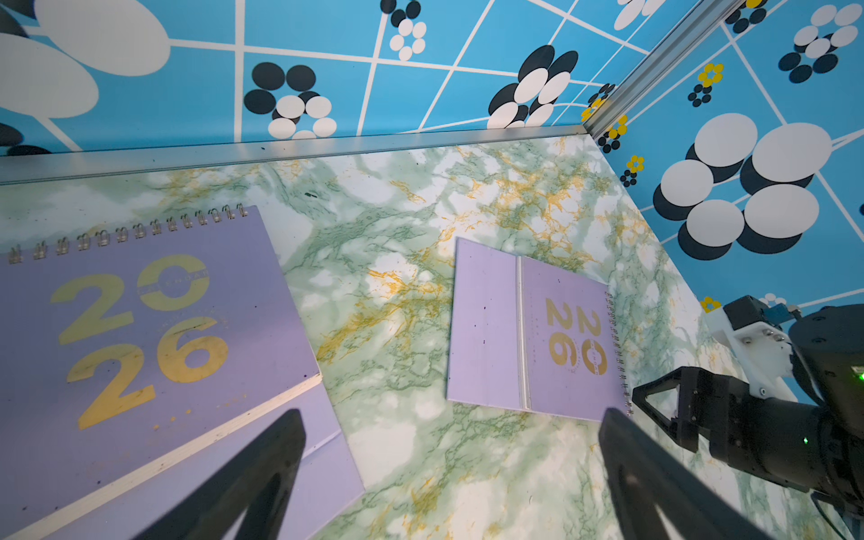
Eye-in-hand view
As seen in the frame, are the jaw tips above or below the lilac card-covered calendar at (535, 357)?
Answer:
The jaw tips appear below the lilac card-covered calendar at (535, 357) in the frame.
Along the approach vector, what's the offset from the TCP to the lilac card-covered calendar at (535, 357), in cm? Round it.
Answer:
About 17 cm.
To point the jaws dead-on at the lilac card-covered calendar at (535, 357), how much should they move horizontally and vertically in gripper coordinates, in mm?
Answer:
Go 93 mm to the right and 142 mm down.
